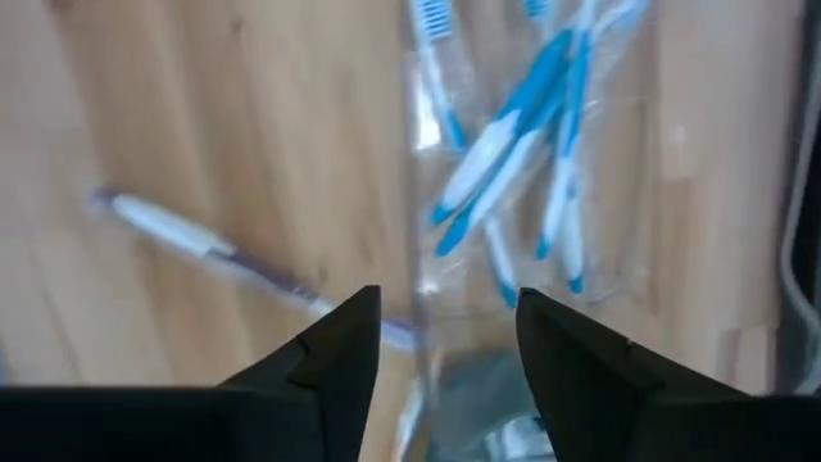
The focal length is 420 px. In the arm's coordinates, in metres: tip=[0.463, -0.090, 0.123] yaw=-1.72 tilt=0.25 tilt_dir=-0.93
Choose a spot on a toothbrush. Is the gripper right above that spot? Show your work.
Toothbrush: at (503, 130)
Going straight down, the gripper lands at: (391, 225)
Offset right in the image ≈ 0.060 m
Offset up in the image ≈ 0.051 m
Image right, in the arm's axes = (cos(yaw), sin(yaw)) = (cos(-1.72), sin(-1.72)) = (-0.149, -0.989)
Image up, in the arm's axes = (-sin(yaw), cos(yaw)) = (0.989, -0.149)
Move = offset right * image right + offset up * image up = 0.060 * (-0.149, -0.989) + 0.051 * (0.989, -0.149) = (0.041, -0.067) m
Goal = tip + move = (0.463, -0.090) + (0.041, -0.067) = (0.504, -0.157) m
Length of the move = sqrt(0.041^2 + (-0.067)^2) = 0.079 m
Lined up (within 0.02 m)? 0.079 >= 0.02, so no
